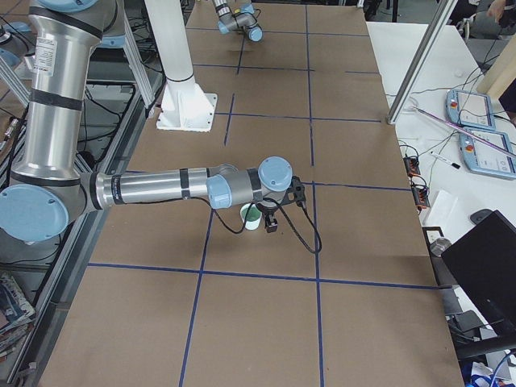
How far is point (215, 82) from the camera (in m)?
1.63
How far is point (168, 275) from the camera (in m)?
1.01
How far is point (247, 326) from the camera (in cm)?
92.5
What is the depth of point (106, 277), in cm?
101.2
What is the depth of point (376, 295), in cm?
97.8
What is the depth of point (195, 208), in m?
1.17
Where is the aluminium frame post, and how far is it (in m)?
(418, 68), 1.183 m
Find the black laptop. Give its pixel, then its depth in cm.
(481, 265), 84.1 cm
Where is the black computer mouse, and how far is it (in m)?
(478, 216), 1.220 m
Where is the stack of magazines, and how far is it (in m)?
(17, 314), 1.519 m
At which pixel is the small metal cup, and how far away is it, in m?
(439, 246), 1.088 m
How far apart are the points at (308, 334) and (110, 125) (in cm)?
228.8
